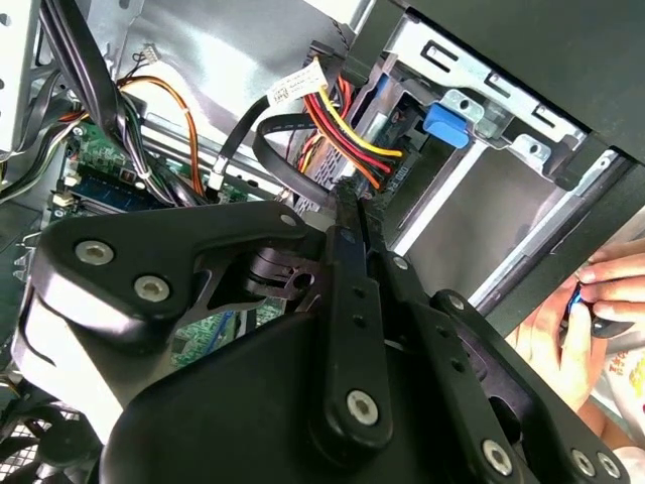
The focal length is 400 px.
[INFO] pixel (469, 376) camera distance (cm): 8.0
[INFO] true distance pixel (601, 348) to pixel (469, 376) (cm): 41.0
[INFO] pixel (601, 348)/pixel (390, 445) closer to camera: pixel (390, 445)
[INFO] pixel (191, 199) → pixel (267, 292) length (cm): 15.4
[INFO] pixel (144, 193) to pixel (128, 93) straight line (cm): 7.1
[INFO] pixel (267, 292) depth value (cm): 11.5
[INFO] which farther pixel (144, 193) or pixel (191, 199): pixel (144, 193)
